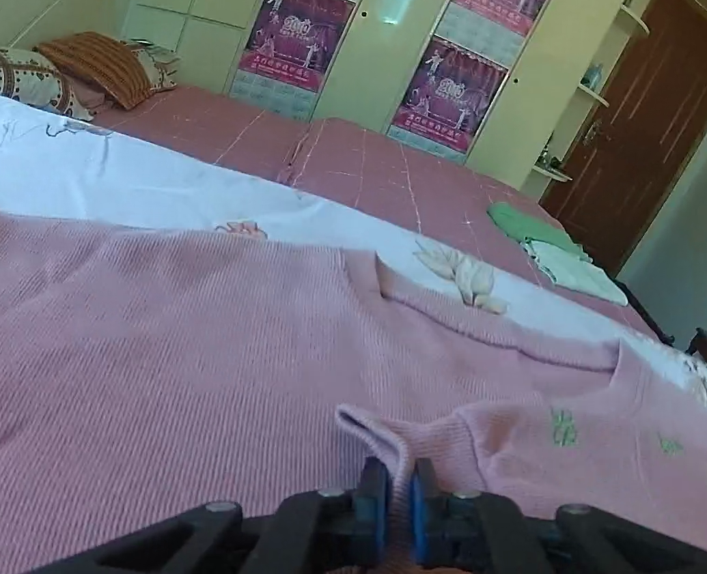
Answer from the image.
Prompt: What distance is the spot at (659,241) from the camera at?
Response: 2968 mm

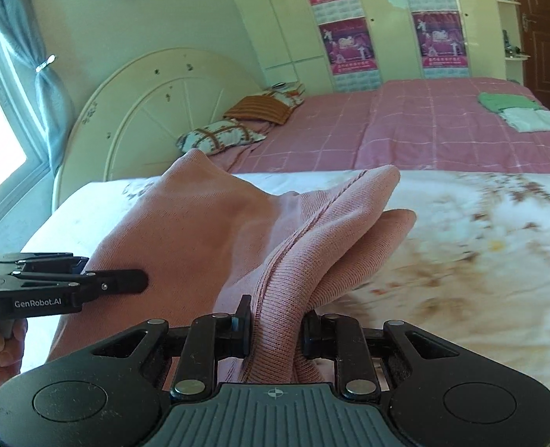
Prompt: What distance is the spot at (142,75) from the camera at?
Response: 1229 mm

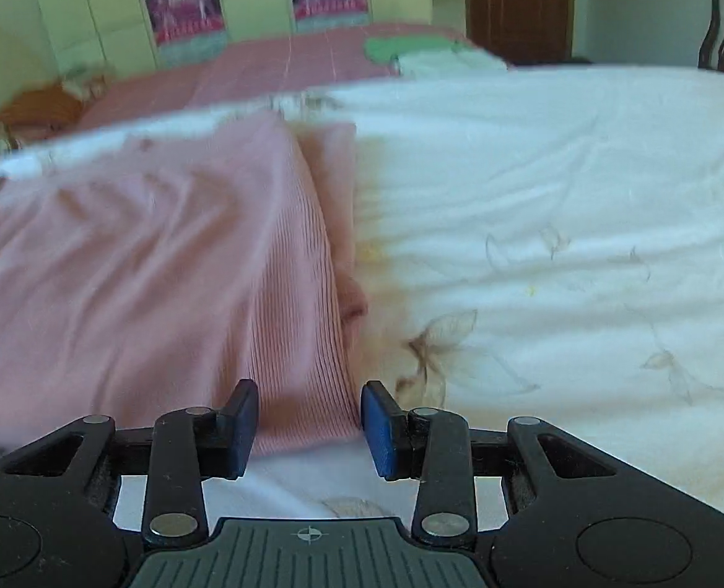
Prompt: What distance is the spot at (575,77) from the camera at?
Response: 386 mm

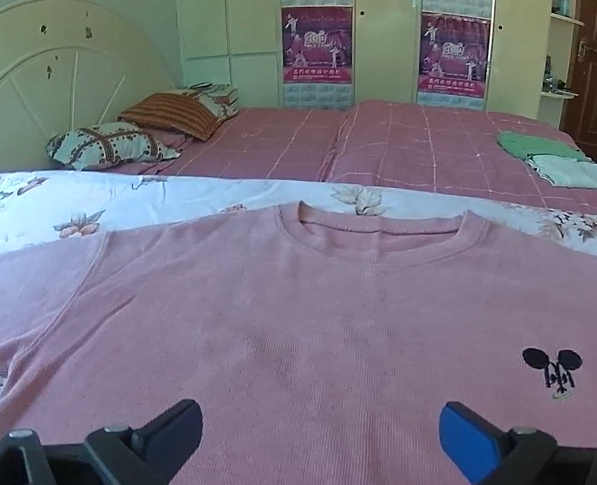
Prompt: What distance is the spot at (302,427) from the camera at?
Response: 223 mm

